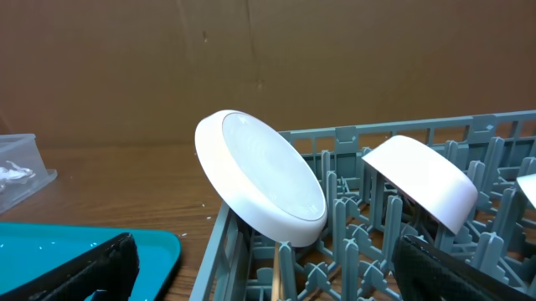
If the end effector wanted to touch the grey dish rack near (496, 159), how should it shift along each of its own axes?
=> right by 283 millimetres, then down by 78 millimetres, then forward by 227 millimetres
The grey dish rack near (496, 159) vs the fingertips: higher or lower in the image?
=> higher
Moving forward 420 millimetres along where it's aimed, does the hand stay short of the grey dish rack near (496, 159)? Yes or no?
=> no
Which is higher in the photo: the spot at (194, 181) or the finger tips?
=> the spot at (194, 181)
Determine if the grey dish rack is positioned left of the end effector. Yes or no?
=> no
